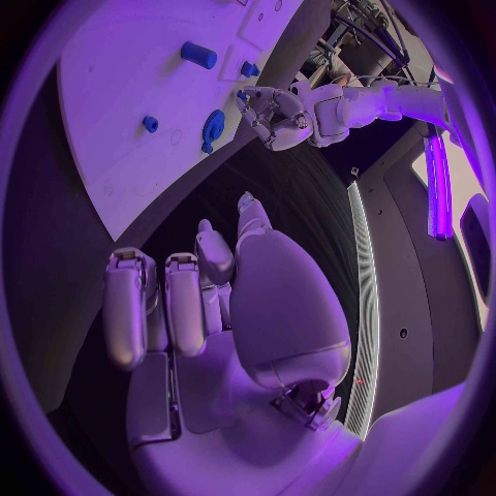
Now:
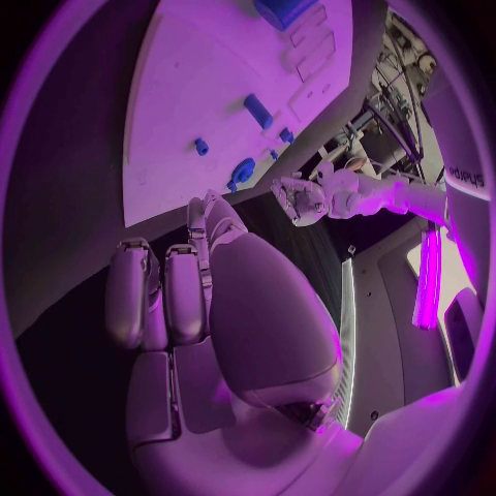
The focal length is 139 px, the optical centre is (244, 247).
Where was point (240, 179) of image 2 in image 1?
[212, 136]
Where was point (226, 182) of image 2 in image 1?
[200, 146]
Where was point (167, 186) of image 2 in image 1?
[137, 181]
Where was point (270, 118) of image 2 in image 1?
[212, 54]
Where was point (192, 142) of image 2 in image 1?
[140, 123]
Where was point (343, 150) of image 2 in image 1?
[323, 70]
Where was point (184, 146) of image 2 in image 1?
[134, 132]
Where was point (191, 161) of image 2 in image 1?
[150, 143]
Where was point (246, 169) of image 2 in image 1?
[216, 124]
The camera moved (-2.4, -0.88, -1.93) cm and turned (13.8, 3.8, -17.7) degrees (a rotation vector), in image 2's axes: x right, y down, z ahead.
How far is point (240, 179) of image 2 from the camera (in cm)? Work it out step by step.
In image 1: (212, 136)
Lens distortion: too large to triangulate
Depth by eye: about 30.5 cm
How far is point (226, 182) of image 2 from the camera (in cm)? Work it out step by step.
In image 1: (200, 146)
Lens distortion: too large to triangulate
Depth by eye: about 31.3 cm
